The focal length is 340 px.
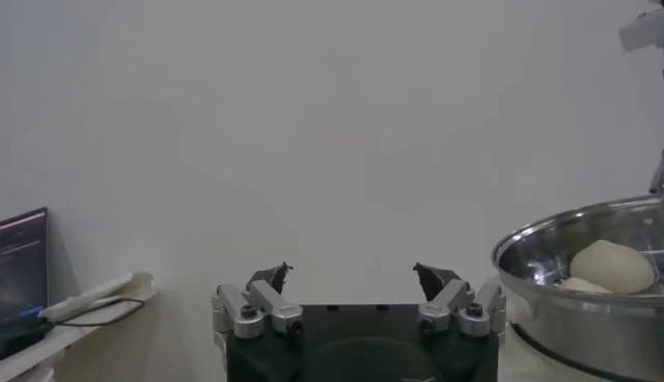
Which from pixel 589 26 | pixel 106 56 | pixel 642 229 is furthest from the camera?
pixel 106 56

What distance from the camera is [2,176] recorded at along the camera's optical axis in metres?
0.781

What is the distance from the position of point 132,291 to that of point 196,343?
0.173 metres

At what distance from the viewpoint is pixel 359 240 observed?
67.4 centimetres

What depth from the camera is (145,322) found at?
74.1 cm

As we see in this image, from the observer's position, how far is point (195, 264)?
0.715 meters

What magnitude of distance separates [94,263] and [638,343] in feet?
2.988

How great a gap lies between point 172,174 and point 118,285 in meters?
0.245

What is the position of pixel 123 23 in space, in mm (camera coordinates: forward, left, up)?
(705, 438, 352)

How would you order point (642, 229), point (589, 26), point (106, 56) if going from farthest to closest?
1. point (106, 56)
2. point (589, 26)
3. point (642, 229)

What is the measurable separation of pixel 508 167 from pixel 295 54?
0.462 m

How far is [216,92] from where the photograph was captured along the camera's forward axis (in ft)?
2.242

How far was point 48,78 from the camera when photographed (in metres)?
0.746

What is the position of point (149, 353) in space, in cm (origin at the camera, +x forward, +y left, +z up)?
(74.6, 40.6, -35.5)

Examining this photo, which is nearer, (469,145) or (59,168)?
(469,145)

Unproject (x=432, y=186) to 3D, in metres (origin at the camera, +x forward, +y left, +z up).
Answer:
(0.652, -0.188, 0.012)

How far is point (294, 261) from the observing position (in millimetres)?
690

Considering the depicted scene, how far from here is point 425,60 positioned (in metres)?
0.633

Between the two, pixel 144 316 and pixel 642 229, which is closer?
pixel 642 229

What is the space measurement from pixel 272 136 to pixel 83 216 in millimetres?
472

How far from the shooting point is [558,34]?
2.035 feet

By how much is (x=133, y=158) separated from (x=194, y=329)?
0.388 m

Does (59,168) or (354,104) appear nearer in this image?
(354,104)
